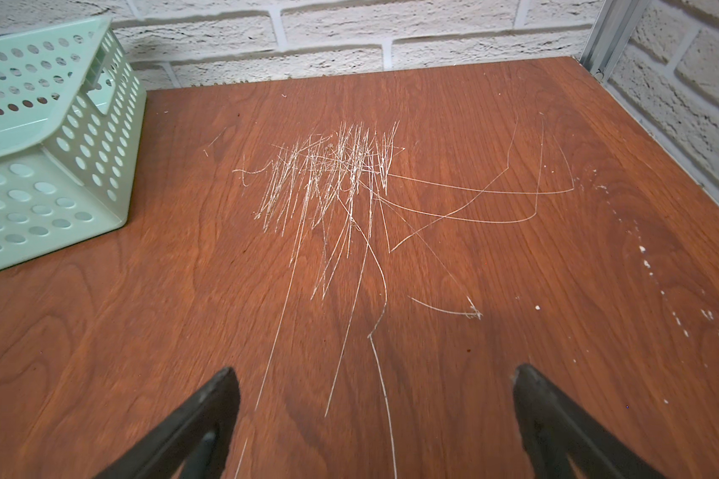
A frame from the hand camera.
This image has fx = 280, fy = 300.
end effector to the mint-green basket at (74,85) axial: 164 mm.
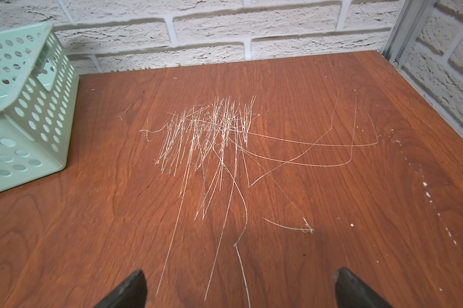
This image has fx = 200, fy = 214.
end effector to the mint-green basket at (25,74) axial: 154 mm.
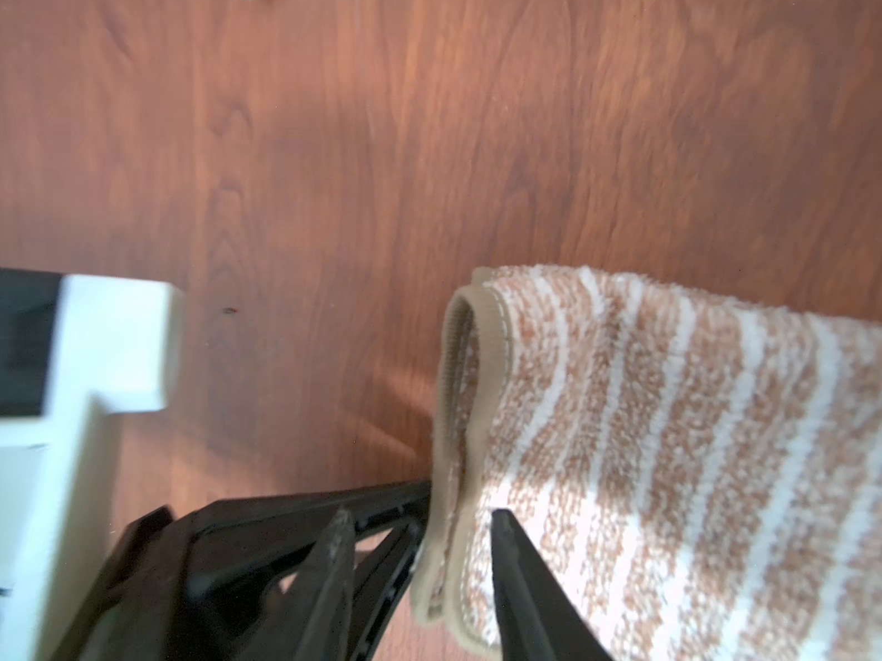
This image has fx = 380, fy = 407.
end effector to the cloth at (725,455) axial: 13 mm.
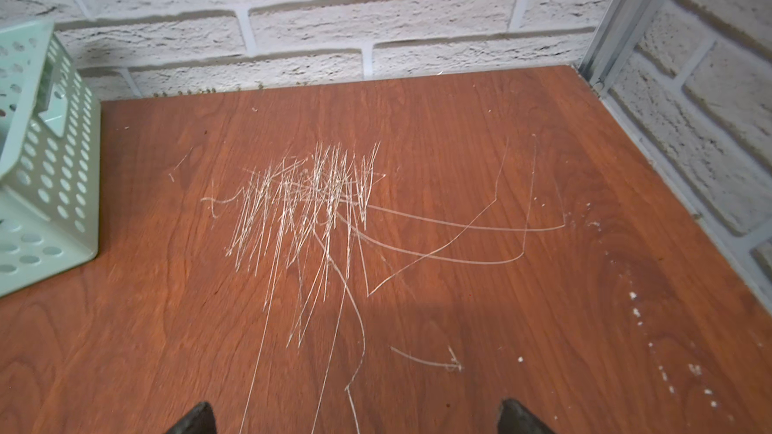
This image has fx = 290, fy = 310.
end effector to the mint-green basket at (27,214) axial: 111 mm.
